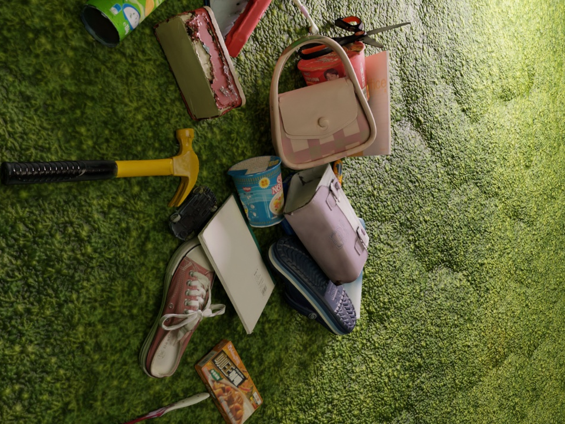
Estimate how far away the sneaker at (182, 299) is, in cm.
88.0
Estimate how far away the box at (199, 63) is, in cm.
87.7
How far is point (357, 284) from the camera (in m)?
1.136
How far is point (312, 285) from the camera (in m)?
1.023
